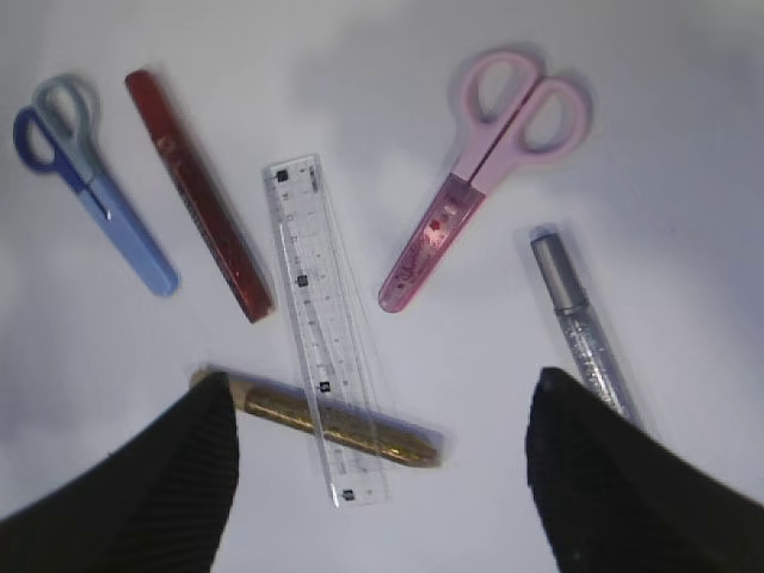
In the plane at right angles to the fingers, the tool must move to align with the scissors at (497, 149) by 5cm to the right and 2cm up.
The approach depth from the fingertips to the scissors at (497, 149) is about 14cm.
